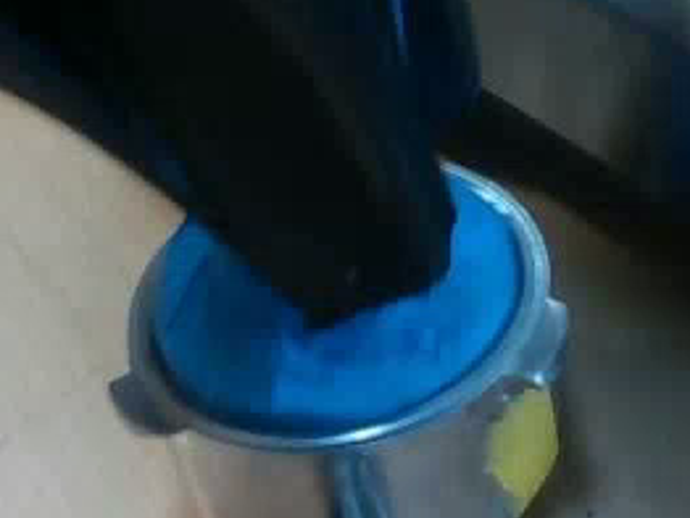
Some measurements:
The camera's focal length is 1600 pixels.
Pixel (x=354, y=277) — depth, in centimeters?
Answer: 19.2 centimeters.
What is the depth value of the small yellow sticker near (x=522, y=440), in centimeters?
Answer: 21.8 centimeters.
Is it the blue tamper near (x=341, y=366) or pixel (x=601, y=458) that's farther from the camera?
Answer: Pixel (x=601, y=458).
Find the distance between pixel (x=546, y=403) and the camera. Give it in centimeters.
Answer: 22.0 centimeters.
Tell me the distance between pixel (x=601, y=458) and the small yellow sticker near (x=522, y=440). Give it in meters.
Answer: 0.036 meters.
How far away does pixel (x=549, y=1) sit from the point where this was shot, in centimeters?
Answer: 25.1 centimeters.
